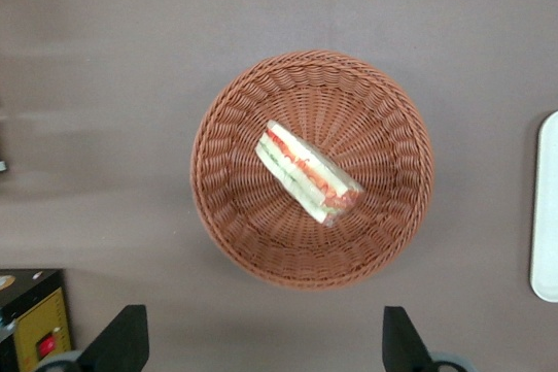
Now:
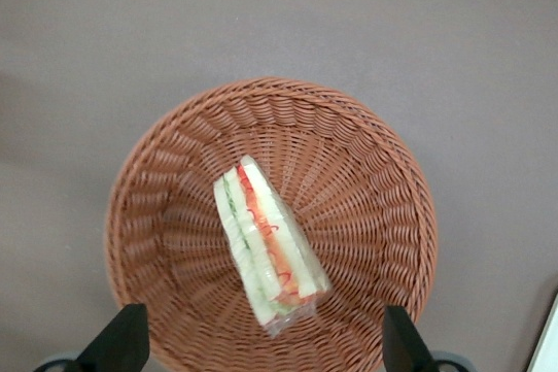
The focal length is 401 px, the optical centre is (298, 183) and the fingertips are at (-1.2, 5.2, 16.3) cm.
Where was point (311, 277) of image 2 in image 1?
[342, 182]
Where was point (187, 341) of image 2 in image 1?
[280, 262]
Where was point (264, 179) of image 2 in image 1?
[288, 132]
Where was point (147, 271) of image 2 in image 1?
[234, 226]
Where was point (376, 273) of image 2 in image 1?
[394, 169]
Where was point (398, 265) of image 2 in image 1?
[406, 156]
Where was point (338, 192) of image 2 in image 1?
[343, 121]
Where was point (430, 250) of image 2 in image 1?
[423, 136]
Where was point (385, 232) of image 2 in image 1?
[389, 136]
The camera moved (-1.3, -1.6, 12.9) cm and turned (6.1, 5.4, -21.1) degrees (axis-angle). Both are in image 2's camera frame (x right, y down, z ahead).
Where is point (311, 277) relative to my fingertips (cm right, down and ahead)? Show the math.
Same point in image 1: (342, 182)
Lens distortion: small
Without the rotation = (342, 182) rotated by (-6.1, -5.4, 21.1) degrees = (295, 233)
Disparity in y = 233 - 277 = -44 px
Pixels from centre = 233 - 183 = 50 px
Depth = (focal length * move down - pixels from centre * move ahead) / disparity = (401 * (-1.6) - 50 * 12.9) / (-44) = (-641.6 - 645) / (-44) = -1286.6 / (-44) = 29.2 cm
Right of the camera = (x - centre x) * depth / focal length = (311 - 298) * 29.2 / 401 = 0.9 cm
Down from the camera = (y - centre y) * depth / focal length = (277 - 183) * 29.2 / 401 = 6.8 cm
From the fingertips = (right, down, depth) - fingertips = (0.9, 6.8, 29.2) - (-1.2, 5.2, 16.3) = (2.1, 1.6, 12.9) cm
If I closed now, would that point be between the fingertips? no
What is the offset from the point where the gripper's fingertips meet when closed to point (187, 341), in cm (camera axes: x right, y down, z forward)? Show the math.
Same point in image 1: (280, 262)
Lens distortion: small
Without the rotation = (280, 262) rotated by (-6.1, -5.4, 21.1) degrees = (205, 288)
Disparity in y = 288 - 341 = -53 px
Pixels from centre = 288 - 183 = 105 px
Depth = (focal length * move down - pixels from centre * move ahead) / disparity = (401 * (-1.6) - 105 * 12.9) / (-53) = (-641.6 - 1354.5) / (-53) = -1996.1 / (-53) = 37.7 cm
Right of the camera = (x - centre x) * depth / focal length = (187 - 298) * 37.7 / 401 = -10.4 cm
Down from the camera = (y - centre y) * depth / focal length = (341 - 183) * 37.7 / 401 = 14.9 cm
From the fingertips = (right, down, depth) - fingertips = (-10.4, 14.9, 37.7) - (-1.2, 5.2, 16.3) = (-9.2, 9.7, 21.4) cm
If I closed now, would that point be between the fingertips? no
